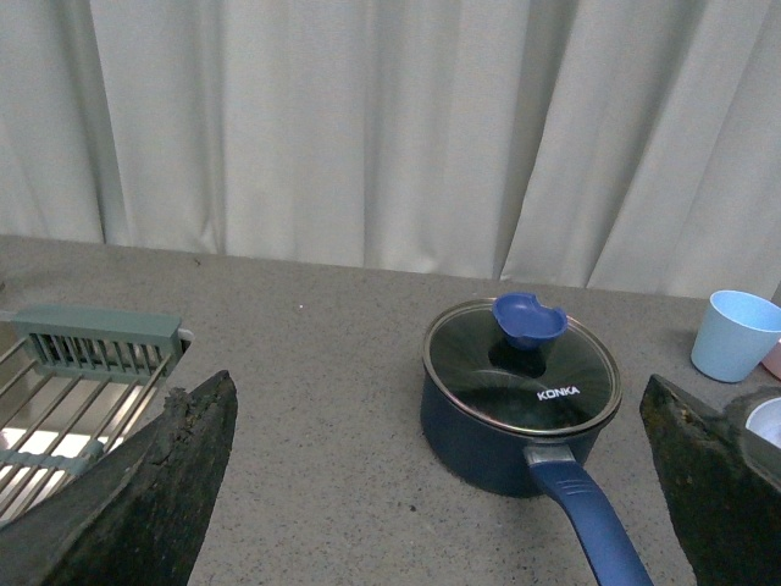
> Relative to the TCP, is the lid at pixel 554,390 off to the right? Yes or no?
Yes
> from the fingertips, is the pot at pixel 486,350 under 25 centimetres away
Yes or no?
No
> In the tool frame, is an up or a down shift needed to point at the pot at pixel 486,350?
Down
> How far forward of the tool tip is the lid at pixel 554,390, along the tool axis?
23.1 centimetres
